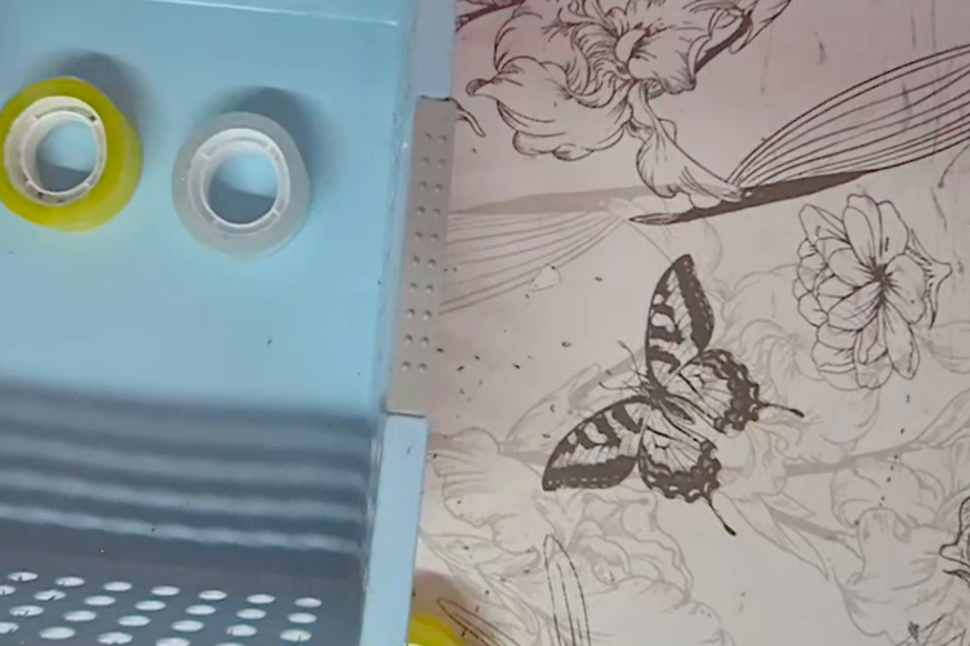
To grasp the colourless tape roll at (x=236, y=179), the gripper must open about 4.6 cm.
